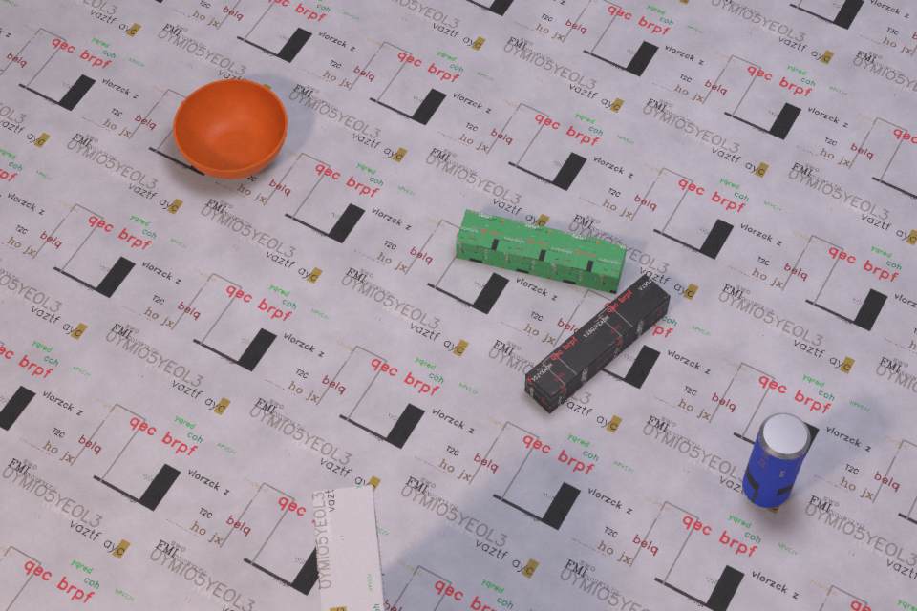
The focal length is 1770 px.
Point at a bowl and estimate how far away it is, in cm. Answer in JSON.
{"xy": [230, 128], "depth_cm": 216.7}
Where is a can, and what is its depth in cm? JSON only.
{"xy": [776, 459], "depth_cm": 181.1}
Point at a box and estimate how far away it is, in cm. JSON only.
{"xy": [596, 344], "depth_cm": 197.3}
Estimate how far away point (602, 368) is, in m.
2.000
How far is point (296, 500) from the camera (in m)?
1.925
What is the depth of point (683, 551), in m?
1.894
